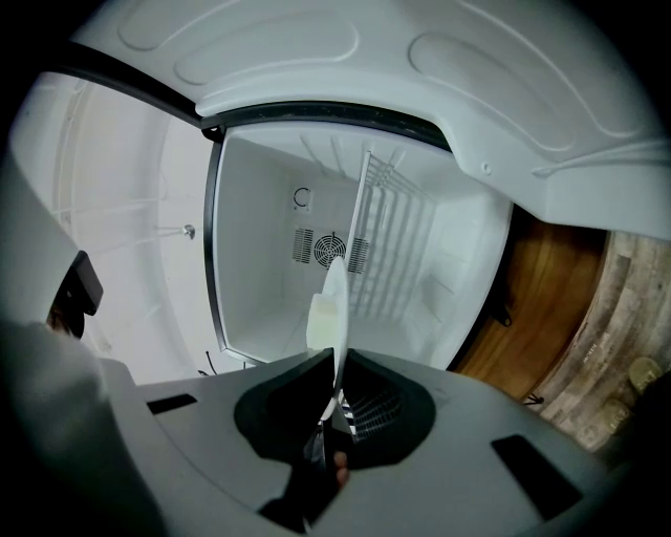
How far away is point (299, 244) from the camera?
1.270 feet

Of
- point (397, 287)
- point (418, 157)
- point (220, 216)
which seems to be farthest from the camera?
point (397, 287)

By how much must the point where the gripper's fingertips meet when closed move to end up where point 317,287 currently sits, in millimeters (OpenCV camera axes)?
(-48, -6, 307)

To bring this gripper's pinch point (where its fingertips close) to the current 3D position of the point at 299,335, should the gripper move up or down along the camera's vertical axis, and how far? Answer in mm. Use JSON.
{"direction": "down", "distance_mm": 88}

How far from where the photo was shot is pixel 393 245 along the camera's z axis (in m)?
0.36

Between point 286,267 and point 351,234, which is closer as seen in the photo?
point 351,234

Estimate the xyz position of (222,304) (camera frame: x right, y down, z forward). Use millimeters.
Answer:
(-195, 59, 230)

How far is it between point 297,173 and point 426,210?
1.023 feet

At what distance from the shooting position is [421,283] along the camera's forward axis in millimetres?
363

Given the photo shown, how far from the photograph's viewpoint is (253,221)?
0.915ft

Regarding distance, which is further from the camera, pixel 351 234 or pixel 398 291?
pixel 398 291

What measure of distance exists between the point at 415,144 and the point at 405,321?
0.40 metres

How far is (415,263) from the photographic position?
37.0cm

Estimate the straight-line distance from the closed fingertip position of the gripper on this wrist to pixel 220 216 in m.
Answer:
0.24

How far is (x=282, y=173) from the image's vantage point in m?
0.30

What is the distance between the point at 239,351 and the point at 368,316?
31.9 centimetres

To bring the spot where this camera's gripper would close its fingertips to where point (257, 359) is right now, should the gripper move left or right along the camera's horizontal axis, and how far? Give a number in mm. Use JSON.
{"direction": "left", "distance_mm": 140}

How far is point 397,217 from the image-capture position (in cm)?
34.4

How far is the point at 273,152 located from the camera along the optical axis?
0.21 m

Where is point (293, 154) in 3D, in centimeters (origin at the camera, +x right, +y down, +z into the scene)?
(-7.3, -18.8, 21.8)

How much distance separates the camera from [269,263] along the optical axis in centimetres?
36.5

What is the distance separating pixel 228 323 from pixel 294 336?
0.14 meters

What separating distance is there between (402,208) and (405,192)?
37 mm

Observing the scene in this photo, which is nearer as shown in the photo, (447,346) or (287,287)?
(447,346)

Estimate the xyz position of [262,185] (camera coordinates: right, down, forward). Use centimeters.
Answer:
(-14.4, -16.3, 26.5)

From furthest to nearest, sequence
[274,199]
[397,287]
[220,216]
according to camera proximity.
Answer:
[397,287] > [274,199] > [220,216]

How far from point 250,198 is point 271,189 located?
0.06 m
